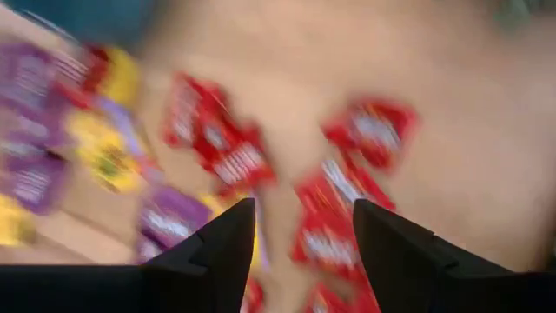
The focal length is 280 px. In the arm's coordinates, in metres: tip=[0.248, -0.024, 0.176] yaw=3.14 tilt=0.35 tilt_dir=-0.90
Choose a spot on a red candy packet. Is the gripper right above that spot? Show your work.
Red candy packet: pixel (325, 244)
Spot straight below the gripper: (328, 161)
Offset right in the picture: about -0.001 m
Offset up in the picture: about -0.082 m
Picture right, in the arm's axes = (cos(yaw), sin(yaw)) = (cos(3.14), sin(3.14)) = (-1.000, 0.002)
Picture up, in the arm's axes = (-sin(yaw), cos(yaw)) = (-0.002, -1.000)
Move = offset right * picture right + offset up * picture up = -0.001 * (-1.000, 0.002) + (-0.082) * (-0.002, -1.000) = (0.001, 0.082) m
Target = tip + move = (0.248, -0.024) + (0.001, 0.082) = (0.249, 0.058) m
Distance to move = sqrt(0.001^2 + 0.082^2) = 0.082 m
Lined up (within 0.02 m)? 0.082 >= 0.02, so no
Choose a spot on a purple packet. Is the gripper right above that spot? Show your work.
Purple packet: pixel (175, 214)
Spot straight below the gripper: (328, 161)
Offset right in the picture: about -0.168 m
Offset up in the picture: about -0.061 m
Picture right, in the arm's axes = (cos(yaw), sin(yaw)) = (cos(3.14), sin(3.14)) = (-1.000, 0.002)
Picture up, in the arm's axes = (-sin(yaw), cos(yaw)) = (-0.002, -1.000)
Move = offset right * picture right + offset up * picture up = -0.168 * (-1.000, 0.002) + (-0.061) * (-0.002, -1.000) = (0.168, 0.061) m
Target = tip + move = (0.248, -0.024) + (0.168, 0.061) = (0.416, 0.037) m
Distance to move = sqrt(0.168^2 + 0.061^2) = 0.179 m
Lined up (within 0.02 m)? 0.179 >= 0.02, so no
